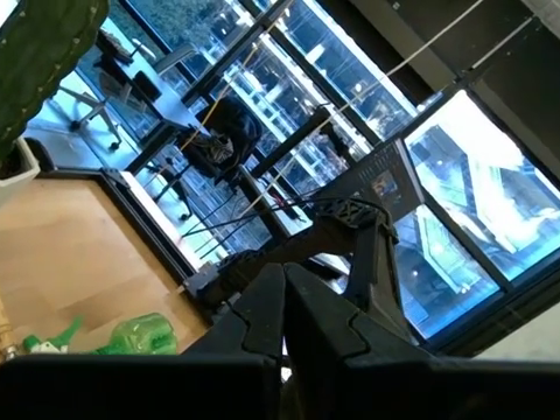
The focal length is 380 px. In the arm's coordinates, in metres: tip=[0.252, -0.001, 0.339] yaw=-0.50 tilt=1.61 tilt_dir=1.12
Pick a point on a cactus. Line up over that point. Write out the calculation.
Cactus: pixel (50, 28)
Spot straight below the gripper: below the picture
Offset right in the picture: about -0.214 m
Offset up in the picture: about 0.280 m
Picture right, in the arm's axes = (cos(yaw), sin(yaw)) = (cos(-0.50), sin(-0.50)) = (0.878, -0.479)
Picture up, in the arm's axes = (-sin(yaw), cos(yaw)) = (0.479, 0.878)
Move = offset right * picture right + offset up * picture up = -0.214 * (0.878, -0.479) + 0.280 * (0.479, 0.878) = (-0.054, 0.348) m
New position = tip + move = (0.252, -0.001) + (-0.054, 0.348) = (0.198, 0.347) m
Length of the move = sqrt((-0.054)^2 + 0.348^2) = 0.352 m
Lined up before the move (within 0.02 m)? 0.352 >= 0.02, so no
